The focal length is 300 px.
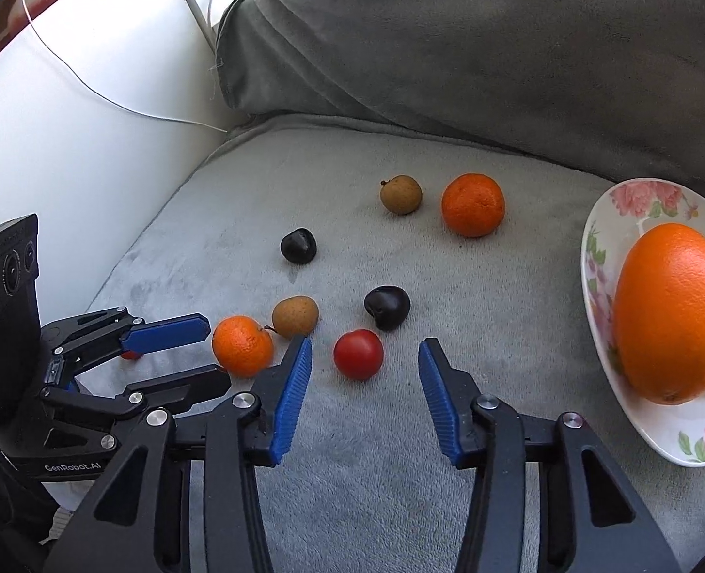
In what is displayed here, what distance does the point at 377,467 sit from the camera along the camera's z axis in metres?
0.12

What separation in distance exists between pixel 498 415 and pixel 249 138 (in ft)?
1.39

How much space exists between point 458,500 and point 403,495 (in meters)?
0.03

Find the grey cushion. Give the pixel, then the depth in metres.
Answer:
(360, 486), 0.117 metres

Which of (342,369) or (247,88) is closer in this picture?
(342,369)

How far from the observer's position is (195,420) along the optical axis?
0.07m

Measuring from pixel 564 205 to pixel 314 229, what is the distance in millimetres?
186

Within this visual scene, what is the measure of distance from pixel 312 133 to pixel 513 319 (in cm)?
29.6

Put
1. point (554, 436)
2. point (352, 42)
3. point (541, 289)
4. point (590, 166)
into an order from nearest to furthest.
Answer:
point (554, 436) < point (541, 289) < point (590, 166) < point (352, 42)

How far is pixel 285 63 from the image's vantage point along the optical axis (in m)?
0.26

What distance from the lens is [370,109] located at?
0.854 ft

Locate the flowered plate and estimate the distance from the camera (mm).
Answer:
[603, 234], 118 mm

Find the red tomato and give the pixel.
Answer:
[359,354]

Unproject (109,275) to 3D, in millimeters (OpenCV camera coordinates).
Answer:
(-341, -9, 317)

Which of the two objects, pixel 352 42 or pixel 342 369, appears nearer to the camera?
pixel 342 369

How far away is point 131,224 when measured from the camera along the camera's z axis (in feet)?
1.08

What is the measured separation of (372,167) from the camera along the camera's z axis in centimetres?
24.5

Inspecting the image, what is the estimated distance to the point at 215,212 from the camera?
0.944 ft

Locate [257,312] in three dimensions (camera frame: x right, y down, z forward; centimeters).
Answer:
(-6.5, 1.8, 19.6)

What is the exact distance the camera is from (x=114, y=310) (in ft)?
0.53
